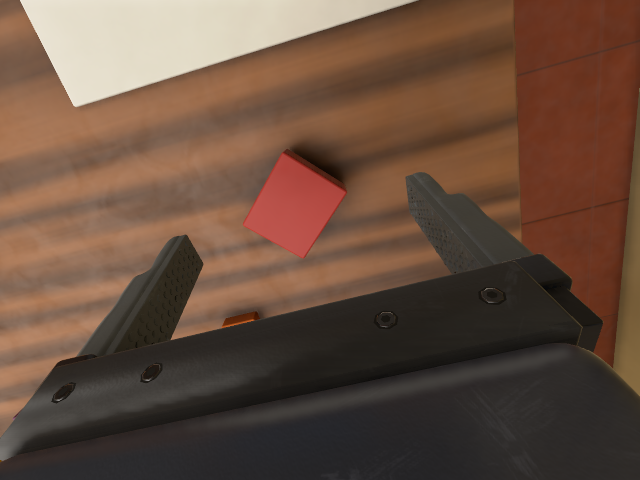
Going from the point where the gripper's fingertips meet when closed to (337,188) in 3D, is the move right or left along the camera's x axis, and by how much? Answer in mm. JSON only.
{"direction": "right", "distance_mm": 25}

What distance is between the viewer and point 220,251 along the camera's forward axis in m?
0.30

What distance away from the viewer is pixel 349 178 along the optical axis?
274 millimetres

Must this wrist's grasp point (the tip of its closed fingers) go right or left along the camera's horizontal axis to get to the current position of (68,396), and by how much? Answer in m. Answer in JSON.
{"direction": "left", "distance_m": 0.043}

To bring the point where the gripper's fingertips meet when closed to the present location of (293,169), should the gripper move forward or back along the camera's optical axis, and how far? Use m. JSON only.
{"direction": "forward", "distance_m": 0.083}

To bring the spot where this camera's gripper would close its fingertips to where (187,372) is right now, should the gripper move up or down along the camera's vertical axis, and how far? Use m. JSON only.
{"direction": "down", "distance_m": 0.036}

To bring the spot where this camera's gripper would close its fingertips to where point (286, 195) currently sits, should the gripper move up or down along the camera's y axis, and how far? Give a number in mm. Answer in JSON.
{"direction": "up", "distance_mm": 27}

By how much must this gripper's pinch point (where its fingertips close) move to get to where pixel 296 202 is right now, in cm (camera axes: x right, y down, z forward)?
(-0.8, -2.1, 9.3)

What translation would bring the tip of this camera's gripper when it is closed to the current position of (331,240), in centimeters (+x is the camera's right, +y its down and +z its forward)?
(2.2, 0.9, 13.9)

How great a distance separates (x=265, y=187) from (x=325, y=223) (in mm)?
56

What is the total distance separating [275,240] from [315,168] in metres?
0.07

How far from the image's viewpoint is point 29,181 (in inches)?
10.73

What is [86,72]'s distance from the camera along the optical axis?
239mm

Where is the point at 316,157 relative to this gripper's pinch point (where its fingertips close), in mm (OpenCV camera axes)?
(8, -63, 111)

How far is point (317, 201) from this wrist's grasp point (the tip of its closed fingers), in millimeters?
96

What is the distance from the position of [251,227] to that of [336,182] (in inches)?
3.13

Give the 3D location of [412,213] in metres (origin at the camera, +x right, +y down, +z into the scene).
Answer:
(0.044, -0.013, 0.146)

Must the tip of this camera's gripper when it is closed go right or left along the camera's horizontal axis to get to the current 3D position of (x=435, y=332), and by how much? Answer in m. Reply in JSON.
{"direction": "right", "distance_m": 0.032}

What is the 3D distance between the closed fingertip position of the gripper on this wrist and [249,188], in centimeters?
13.7

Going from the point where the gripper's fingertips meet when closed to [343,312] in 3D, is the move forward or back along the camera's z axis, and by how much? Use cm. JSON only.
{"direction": "back", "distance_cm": 9.0}
